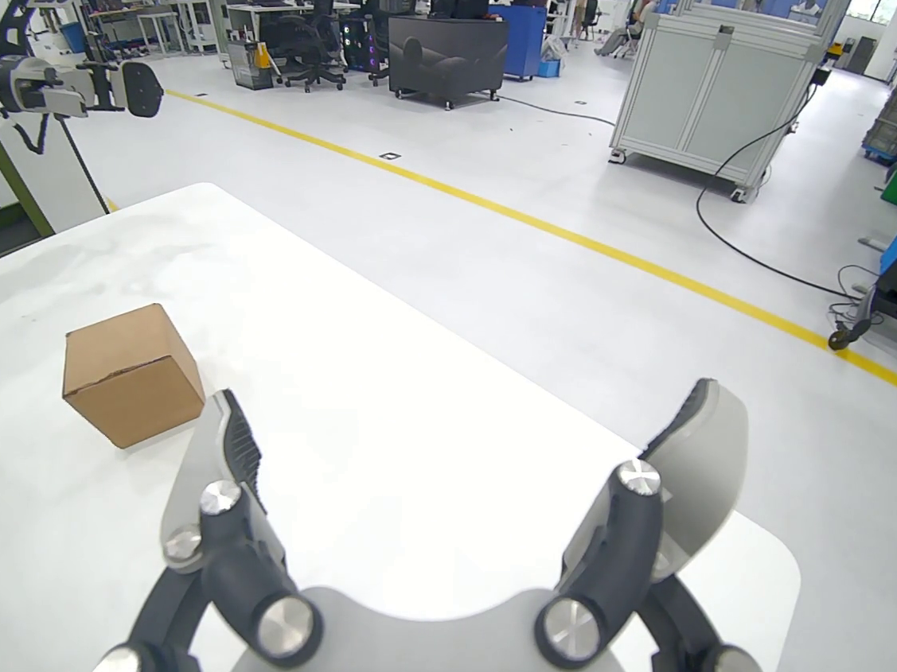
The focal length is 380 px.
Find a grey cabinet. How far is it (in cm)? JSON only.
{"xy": [714, 81], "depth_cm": 209.5}
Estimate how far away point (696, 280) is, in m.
1.727
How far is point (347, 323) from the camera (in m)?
0.468
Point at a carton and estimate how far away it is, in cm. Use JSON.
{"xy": [128, 375], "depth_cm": 29.7}
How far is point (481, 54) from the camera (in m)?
2.913
